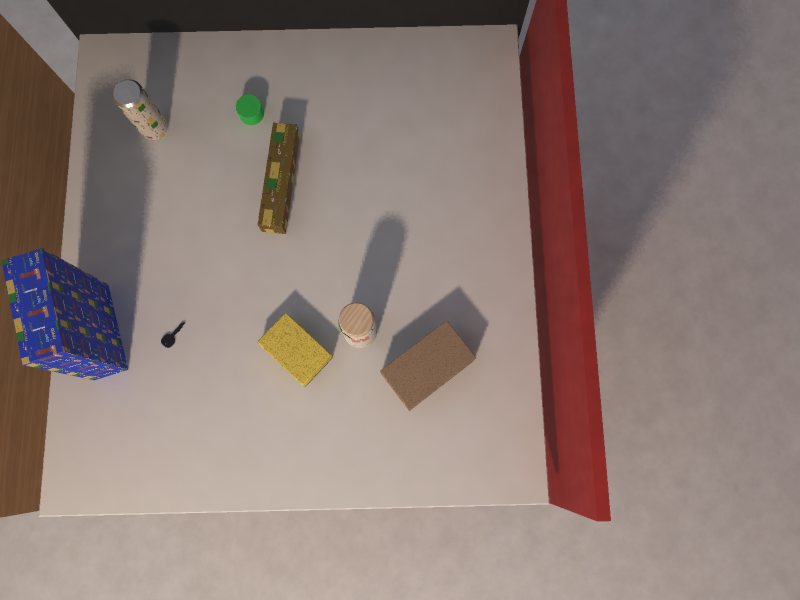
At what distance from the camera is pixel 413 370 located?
1.138m

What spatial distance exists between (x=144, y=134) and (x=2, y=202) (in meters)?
0.306

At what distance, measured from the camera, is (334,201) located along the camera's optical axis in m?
1.255

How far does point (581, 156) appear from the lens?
2.224 metres

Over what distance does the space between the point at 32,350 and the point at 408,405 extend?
0.569 meters

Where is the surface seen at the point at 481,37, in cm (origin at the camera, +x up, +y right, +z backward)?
(51.2, 15.9, -132.5)

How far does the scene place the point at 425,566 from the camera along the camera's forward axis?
1.958 meters

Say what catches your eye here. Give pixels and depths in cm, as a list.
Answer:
- cylinder [249,109]: 126.0 cm
- box [427,365]: 114.0 cm

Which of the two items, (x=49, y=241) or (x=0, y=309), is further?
(x=49, y=241)

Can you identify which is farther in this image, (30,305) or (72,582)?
(72,582)

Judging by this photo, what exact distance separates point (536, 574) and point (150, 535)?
1.124 m

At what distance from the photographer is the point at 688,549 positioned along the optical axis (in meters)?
1.966

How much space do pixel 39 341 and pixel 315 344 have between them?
0.418m

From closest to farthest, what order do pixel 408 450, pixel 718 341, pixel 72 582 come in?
pixel 408 450 < pixel 72 582 < pixel 718 341

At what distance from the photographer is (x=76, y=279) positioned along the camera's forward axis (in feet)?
3.563

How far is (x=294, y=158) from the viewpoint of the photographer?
1250 millimetres

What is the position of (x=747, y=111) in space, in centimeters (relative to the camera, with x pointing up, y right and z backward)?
(62.6, 115.5, -225.6)

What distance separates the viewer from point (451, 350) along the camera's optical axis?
1.145 meters
